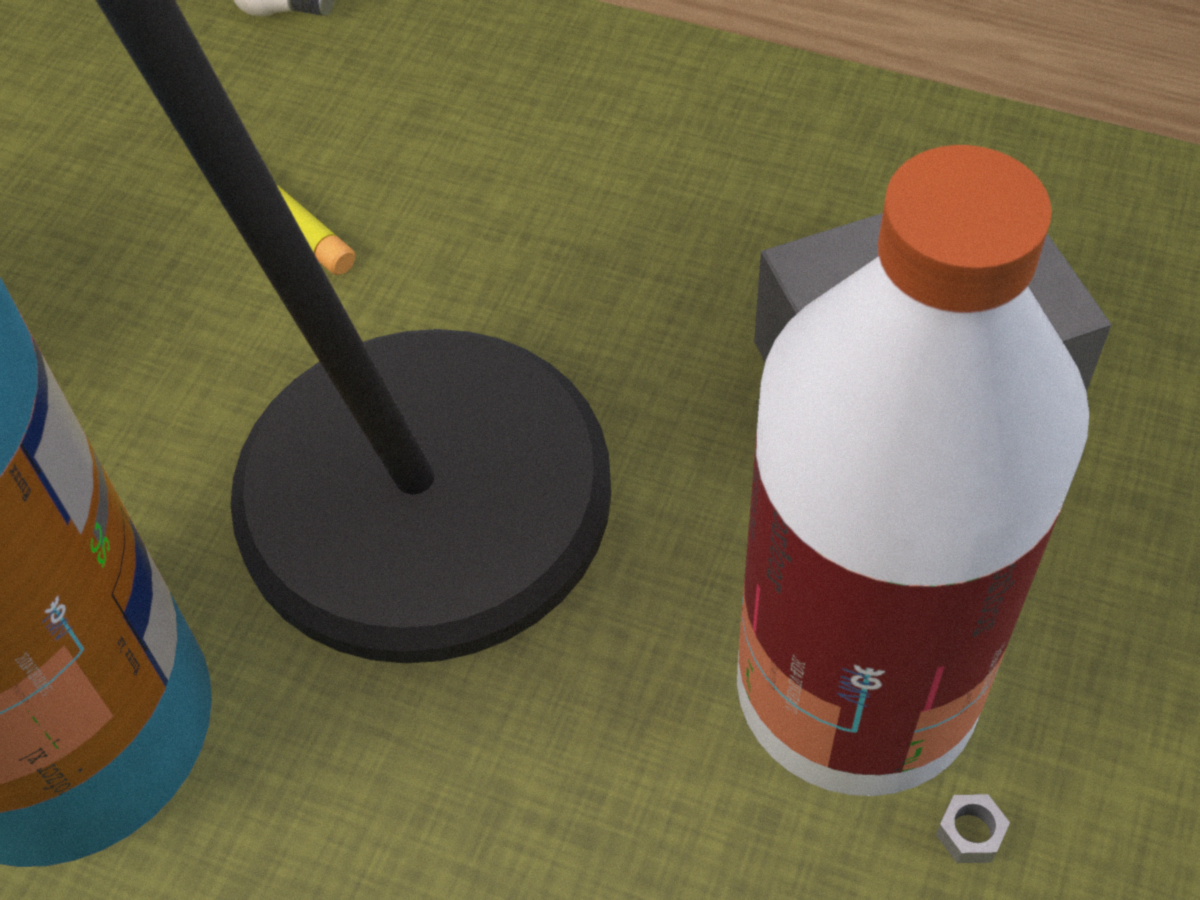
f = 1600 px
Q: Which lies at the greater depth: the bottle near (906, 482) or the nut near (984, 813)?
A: The nut is further.
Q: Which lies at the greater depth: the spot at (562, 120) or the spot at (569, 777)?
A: The spot at (562, 120) is further.
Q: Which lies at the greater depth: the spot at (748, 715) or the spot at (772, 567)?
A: The spot at (748, 715) is further.
